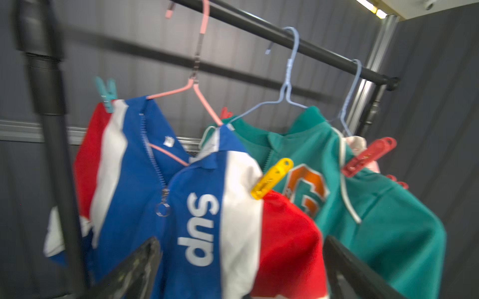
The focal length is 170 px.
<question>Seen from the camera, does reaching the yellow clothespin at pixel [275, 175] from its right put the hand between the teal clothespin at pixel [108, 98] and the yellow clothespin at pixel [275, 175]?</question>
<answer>no</answer>
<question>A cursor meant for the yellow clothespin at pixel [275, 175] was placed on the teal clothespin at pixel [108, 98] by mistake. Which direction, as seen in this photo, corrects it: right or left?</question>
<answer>right</answer>
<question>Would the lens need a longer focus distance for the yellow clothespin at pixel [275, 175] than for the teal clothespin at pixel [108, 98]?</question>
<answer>no</answer>
